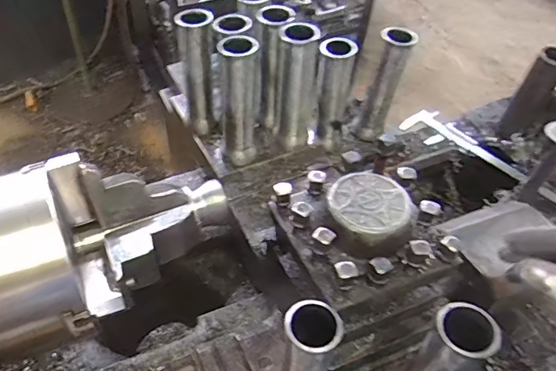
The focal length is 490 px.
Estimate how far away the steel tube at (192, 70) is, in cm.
76.2
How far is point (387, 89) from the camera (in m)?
0.78
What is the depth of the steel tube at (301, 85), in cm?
73.4
